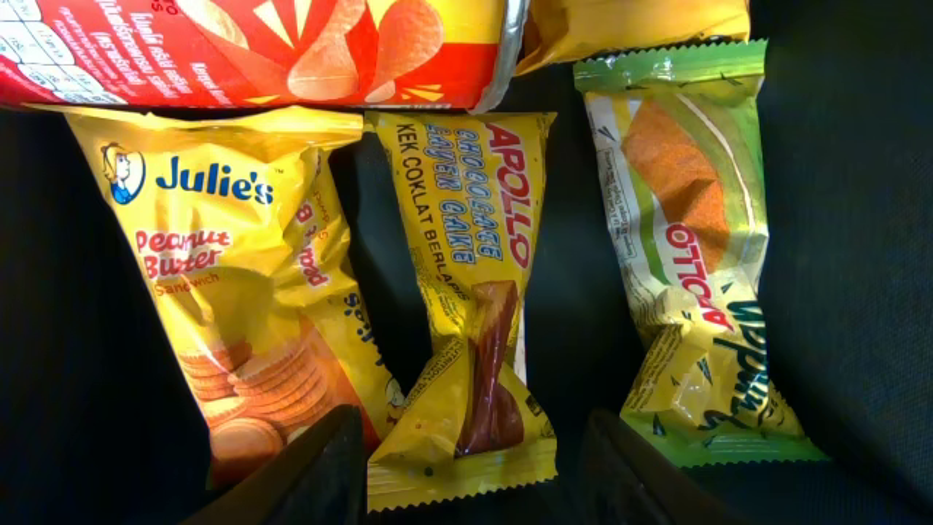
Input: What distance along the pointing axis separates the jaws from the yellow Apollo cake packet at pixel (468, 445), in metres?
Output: Still 0.008 metres.
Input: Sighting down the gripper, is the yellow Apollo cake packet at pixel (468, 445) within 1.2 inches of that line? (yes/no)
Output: yes
